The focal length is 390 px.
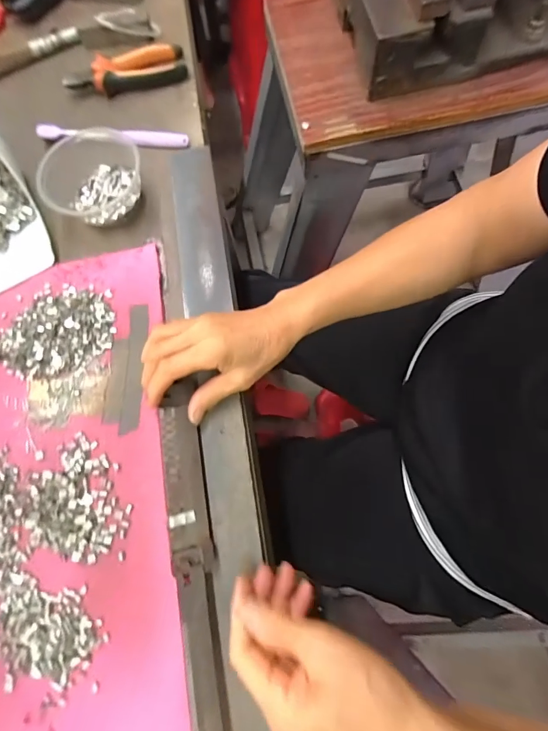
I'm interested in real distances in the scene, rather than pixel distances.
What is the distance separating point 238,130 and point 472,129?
3.386ft

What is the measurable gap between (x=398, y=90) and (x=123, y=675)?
0.66 metres

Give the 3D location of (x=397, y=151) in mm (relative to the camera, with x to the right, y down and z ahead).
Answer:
(166, -291, 510)

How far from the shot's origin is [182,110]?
18.07 inches

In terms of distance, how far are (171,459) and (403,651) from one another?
2.124 feet

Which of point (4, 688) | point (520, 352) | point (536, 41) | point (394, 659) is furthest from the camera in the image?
point (394, 659)

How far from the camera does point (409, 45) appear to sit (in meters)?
0.42

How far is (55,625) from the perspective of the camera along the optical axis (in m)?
0.32

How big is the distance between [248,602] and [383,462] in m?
0.34

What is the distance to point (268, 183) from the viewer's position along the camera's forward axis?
982 mm

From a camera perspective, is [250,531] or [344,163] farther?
[344,163]

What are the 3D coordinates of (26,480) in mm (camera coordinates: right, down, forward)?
(-217, 98, 344)

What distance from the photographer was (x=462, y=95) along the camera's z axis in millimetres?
470

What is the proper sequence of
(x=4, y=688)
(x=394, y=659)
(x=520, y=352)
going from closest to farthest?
(x=520, y=352), (x=4, y=688), (x=394, y=659)

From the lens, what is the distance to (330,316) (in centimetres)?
35.8

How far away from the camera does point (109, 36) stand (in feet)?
1.54

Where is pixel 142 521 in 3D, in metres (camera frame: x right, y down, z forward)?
(-0.110, 0.128, 0.335)

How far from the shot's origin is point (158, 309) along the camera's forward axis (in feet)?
1.24

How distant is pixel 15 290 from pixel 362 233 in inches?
41.94

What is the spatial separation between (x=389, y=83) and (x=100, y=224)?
38.8 cm

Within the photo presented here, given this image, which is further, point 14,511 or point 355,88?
point 355,88

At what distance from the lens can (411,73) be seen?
17.85 inches

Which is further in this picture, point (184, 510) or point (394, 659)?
point (394, 659)
